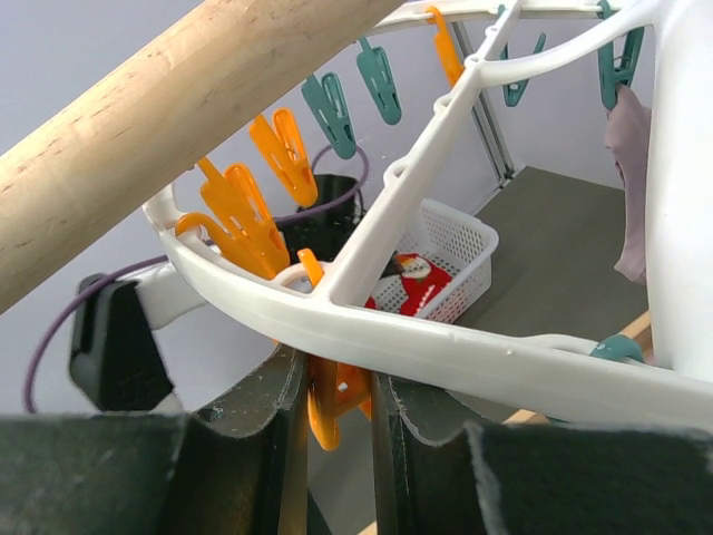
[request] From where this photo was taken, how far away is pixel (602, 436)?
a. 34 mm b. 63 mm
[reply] a.
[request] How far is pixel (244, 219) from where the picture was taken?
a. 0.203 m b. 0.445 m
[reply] a.
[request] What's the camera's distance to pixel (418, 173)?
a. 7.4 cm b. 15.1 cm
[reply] b.
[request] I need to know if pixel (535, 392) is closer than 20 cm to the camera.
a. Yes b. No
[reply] a.
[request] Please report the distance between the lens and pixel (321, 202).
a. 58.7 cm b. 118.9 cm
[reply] a.
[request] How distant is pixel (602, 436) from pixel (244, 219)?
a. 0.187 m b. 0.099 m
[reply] a.
